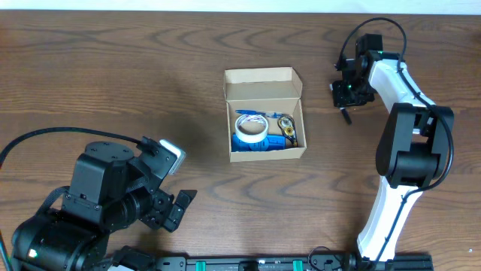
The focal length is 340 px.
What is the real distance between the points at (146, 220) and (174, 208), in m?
0.048
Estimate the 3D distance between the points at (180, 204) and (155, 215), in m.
0.040
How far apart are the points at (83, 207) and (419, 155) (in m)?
0.500
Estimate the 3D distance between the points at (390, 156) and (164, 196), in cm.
36.0
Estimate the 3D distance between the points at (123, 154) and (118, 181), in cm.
3.3
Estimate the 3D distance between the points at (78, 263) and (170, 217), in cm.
18.2
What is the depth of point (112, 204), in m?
0.449
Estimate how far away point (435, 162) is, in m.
0.552
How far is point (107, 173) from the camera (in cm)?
40.0
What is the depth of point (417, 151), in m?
0.557
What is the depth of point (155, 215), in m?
0.520
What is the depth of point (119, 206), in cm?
45.7
